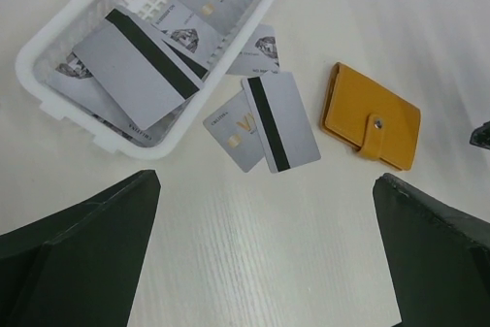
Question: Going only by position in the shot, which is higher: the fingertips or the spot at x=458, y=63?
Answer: The spot at x=458, y=63 is higher in the shot.

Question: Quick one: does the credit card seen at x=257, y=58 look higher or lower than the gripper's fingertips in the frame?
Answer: The credit card seen at x=257, y=58 is higher in the frame.

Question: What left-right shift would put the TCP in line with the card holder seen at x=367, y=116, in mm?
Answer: The lateral offset of the card holder seen at x=367, y=116 from the gripper fingertips is 97 millimeters to the right.

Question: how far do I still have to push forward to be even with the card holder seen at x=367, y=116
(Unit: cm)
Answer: For the fingertips to be even with the card holder seen at x=367, y=116, the arm must advance 16.2 centimeters.

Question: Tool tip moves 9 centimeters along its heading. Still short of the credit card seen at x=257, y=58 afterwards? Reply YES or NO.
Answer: YES

